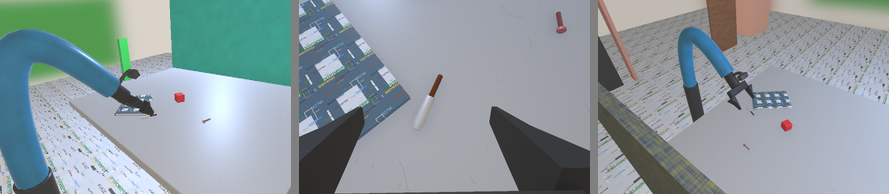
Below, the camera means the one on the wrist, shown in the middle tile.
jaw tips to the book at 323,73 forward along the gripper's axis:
5.8 cm.
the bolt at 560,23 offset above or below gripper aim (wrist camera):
7.0 cm up.
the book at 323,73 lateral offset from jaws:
12.0 cm left.
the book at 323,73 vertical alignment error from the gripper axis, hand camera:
1.8 cm up.
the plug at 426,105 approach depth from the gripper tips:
3.2 cm.
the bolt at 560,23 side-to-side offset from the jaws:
19.0 cm right.
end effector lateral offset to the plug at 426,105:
0.1 cm left.
